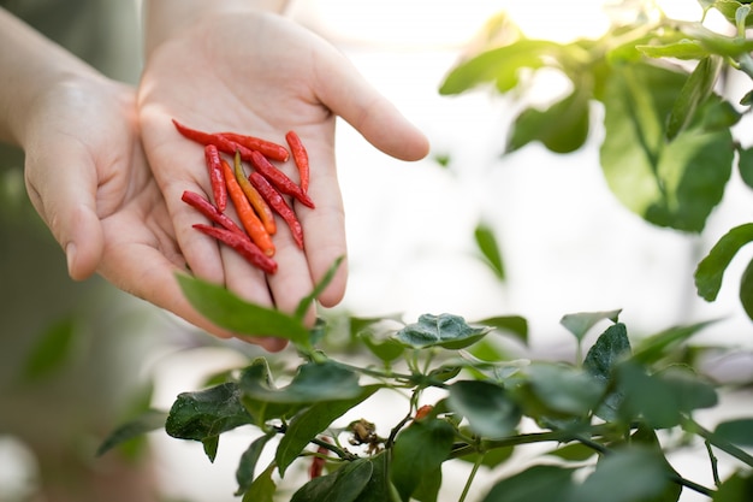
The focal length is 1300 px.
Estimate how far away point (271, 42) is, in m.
0.714
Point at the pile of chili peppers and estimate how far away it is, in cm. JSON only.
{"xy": [249, 192], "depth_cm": 67.8}
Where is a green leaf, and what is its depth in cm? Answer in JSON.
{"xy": [658, 160], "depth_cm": 57.2}
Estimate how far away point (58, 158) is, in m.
0.614
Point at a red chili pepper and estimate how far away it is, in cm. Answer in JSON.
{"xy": [247, 213], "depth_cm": 65.5}
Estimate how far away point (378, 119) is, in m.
0.640
